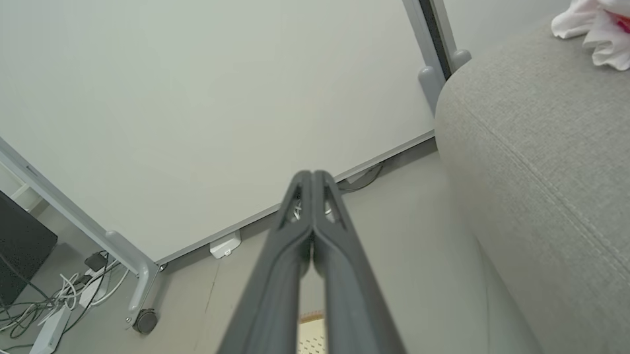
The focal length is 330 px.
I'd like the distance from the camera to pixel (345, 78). Approximately 28.5 in.
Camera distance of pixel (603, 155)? It's 8.9 in away.
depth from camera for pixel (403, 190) 32.5 in or so.
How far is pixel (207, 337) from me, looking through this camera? 31.0 in from the camera.
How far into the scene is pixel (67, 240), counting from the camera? Approximately 73.3 in.
